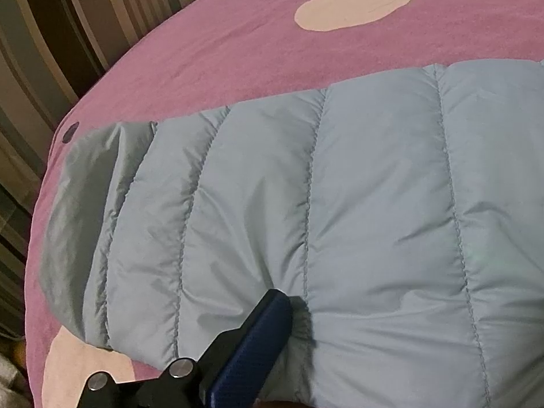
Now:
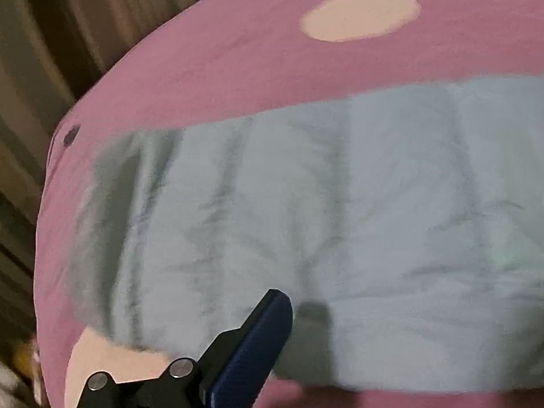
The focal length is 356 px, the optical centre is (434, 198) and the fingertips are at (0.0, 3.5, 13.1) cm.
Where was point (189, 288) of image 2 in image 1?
[154, 289]
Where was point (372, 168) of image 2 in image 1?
[347, 164]
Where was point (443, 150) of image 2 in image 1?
[421, 143]
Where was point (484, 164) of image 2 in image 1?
[467, 160]
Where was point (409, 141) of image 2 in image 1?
[388, 134]
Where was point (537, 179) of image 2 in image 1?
[529, 179]
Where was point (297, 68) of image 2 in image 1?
[284, 59]
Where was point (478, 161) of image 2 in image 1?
[461, 157]
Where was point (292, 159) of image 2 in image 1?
[259, 153]
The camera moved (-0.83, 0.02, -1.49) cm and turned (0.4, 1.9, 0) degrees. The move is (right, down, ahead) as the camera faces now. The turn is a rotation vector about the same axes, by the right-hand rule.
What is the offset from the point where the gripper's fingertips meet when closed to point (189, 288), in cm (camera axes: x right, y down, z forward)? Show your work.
Same point in image 1: (154, 289)
Lens distortion: too large to triangulate
Estimated depth ≈ 11.8 cm
Right of the camera ≈ -10.1 cm
Down from the camera ≈ 3.7 cm
Offset = (right, down, depth) − fingertips = (-10.1, 3.7, 11.8) − (0.0, 3.5, 13.1) = (-10.1, 0.2, -1.3) cm
Is that point where the fingertips would close? no
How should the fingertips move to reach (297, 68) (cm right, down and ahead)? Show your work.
Same point in image 1: (284, 59)
Lens distortion: too large to triangulate
Estimated depth ≈ 22.1 cm
Right of the camera ≈ -9.5 cm
Down from the camera ≈ -9.0 cm
Offset = (right, down, depth) − fingertips = (-9.5, -9.0, 22.1) − (0.0, 3.5, 13.1) = (-9.5, -12.5, 9.0) cm
Is that point where the fingertips would close? no
